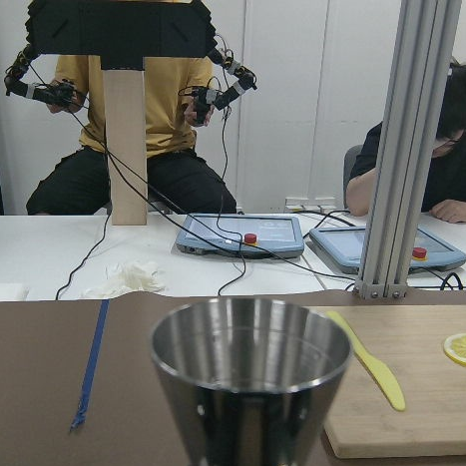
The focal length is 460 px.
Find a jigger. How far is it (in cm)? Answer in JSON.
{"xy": [233, 414], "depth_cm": 20.0}
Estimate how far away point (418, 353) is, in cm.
52.3
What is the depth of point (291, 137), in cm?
253.3
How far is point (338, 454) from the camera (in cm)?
39.9
